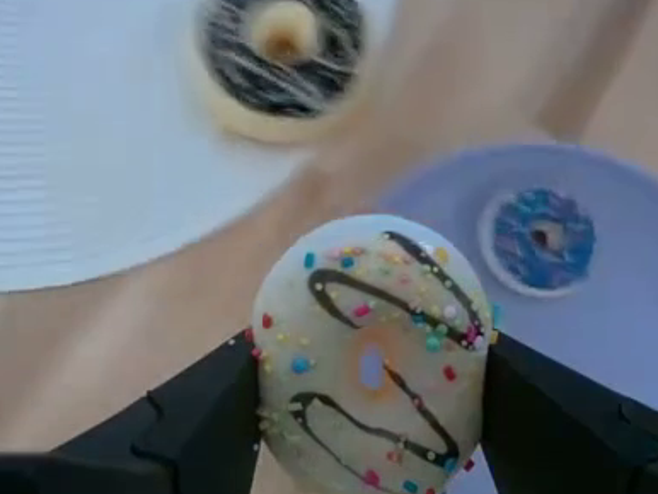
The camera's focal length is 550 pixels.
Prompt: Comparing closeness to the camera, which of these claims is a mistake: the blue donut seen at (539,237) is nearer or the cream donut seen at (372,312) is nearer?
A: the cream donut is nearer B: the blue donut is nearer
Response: B

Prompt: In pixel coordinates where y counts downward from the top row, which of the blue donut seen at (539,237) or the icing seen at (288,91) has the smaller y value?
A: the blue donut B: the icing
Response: B

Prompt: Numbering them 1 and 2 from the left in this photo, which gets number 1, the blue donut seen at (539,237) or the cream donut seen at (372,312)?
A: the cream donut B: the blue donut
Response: A

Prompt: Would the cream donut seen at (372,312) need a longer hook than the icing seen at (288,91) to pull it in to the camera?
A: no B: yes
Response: A

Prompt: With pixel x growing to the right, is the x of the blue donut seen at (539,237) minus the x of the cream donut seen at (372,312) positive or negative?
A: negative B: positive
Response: B

